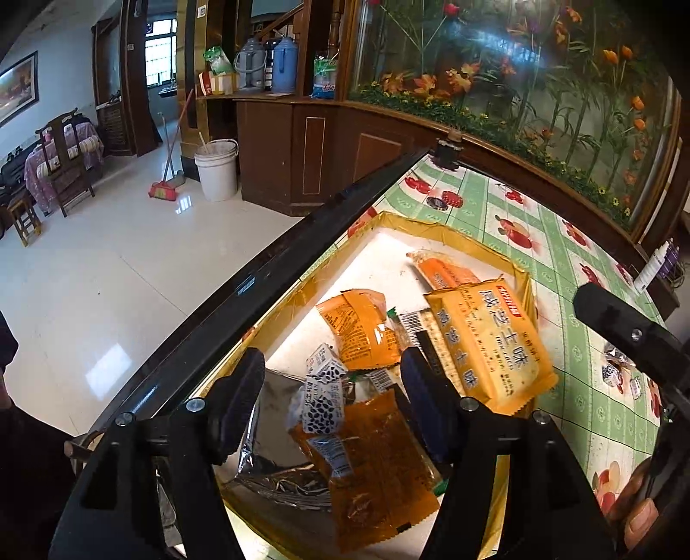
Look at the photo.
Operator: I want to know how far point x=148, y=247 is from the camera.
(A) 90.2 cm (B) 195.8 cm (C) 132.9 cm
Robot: C
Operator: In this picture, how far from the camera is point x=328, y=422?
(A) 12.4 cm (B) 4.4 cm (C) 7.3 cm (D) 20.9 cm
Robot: A
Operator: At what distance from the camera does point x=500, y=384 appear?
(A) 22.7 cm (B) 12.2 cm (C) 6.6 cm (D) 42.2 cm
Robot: B
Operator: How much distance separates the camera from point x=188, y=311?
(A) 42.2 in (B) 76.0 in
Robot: A
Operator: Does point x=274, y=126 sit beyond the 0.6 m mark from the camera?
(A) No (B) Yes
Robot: B
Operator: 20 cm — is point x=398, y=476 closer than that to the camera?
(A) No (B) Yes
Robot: B
